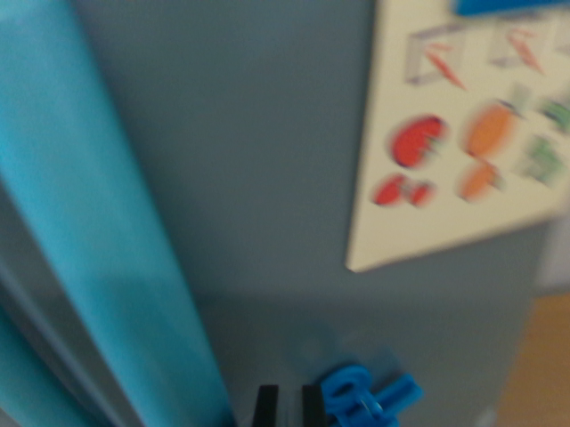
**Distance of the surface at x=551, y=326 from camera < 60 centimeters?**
Yes

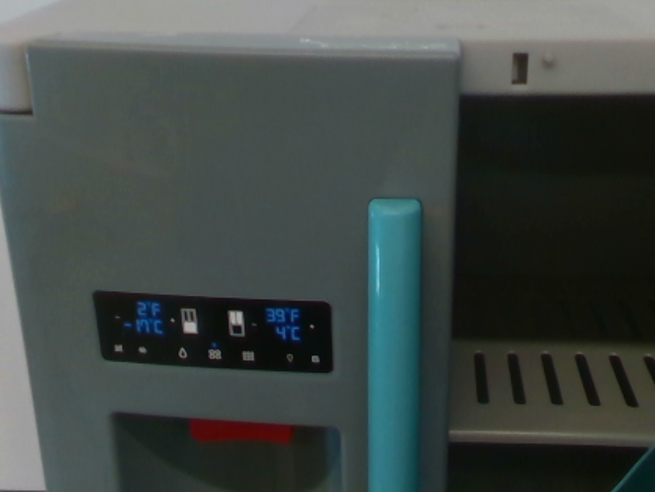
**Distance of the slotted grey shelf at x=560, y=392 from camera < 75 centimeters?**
Yes

